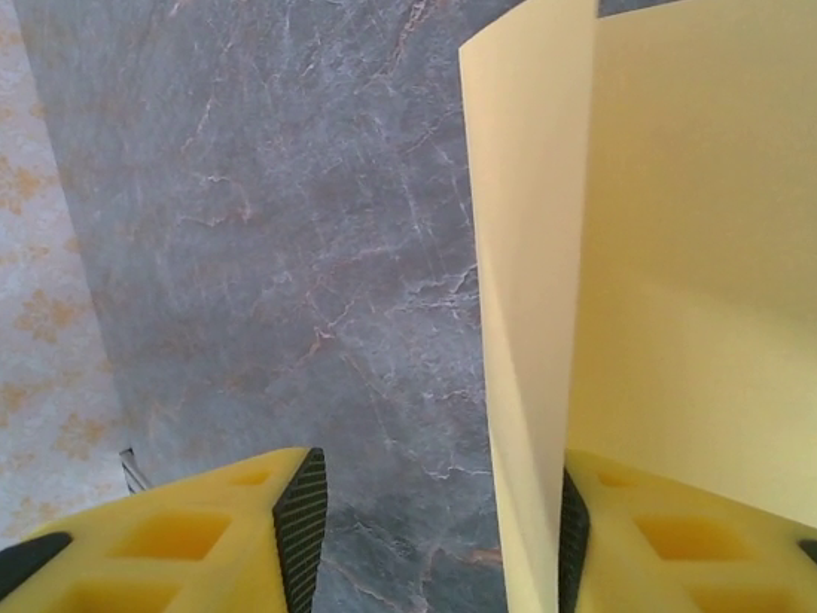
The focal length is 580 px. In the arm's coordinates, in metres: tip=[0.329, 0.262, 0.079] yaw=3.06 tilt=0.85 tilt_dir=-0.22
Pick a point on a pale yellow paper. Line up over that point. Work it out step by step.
Pale yellow paper: at (526, 66)
Spot straight below the gripper: (630, 351)
Gap right in the image ≈ -0.031 m
Gap up in the image ≈ 0.060 m
Image right, in the arm's axes = (cos(yaw), sin(yaw)) = (cos(3.06), sin(3.06)) = (-0.997, 0.082)
Image up, in the arm's axes = (-sin(yaw), cos(yaw)) = (-0.082, -0.997)
Move = gap right × image right + gap up × image up = -0.031 × (-0.997, 0.082) + 0.060 × (-0.082, -0.997) = (0.026, -0.062) m
New position = tip + move = (0.329, 0.262) + (0.026, -0.062) = (0.355, 0.200) m
Distance to move = √(0.026² + (-0.062)²) = 0.067 m
Lined up already (within 0.02 m)? 0.067 ≥ 0.02, so no
